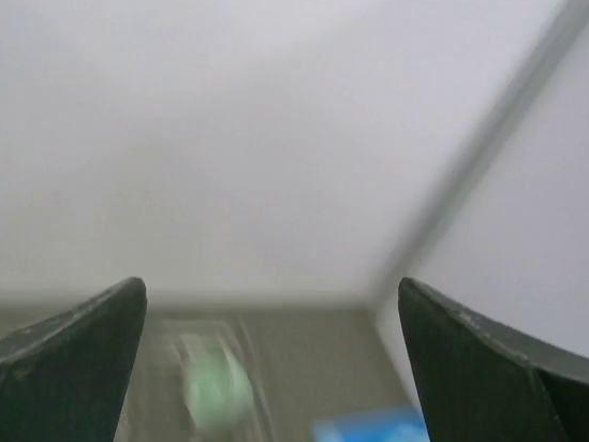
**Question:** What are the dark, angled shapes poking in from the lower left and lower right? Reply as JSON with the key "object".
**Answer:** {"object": "gripper fingers"}

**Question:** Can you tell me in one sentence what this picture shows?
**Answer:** A blurry view between two dark gripper fingers shows a pale wall above a grey-brown surface, with a pale green object and a bright blue object near the bottom.

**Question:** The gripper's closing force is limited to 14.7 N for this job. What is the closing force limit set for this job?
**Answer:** 14.7 N

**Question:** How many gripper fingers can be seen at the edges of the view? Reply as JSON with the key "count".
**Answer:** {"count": 2}

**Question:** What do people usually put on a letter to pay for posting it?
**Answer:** A postage stamp

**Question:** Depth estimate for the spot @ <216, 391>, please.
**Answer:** 63.6 centimetres.

